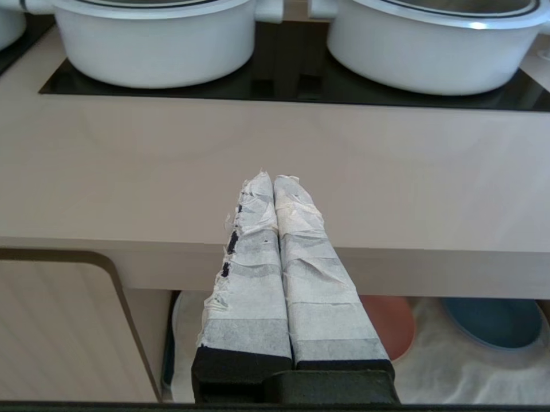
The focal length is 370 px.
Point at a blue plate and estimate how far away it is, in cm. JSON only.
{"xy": [498, 324], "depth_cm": 76.9}
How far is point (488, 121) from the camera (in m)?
0.544
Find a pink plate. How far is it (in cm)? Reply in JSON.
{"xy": [392, 326], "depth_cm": 76.7}
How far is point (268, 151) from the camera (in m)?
0.473
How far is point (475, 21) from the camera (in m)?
0.492
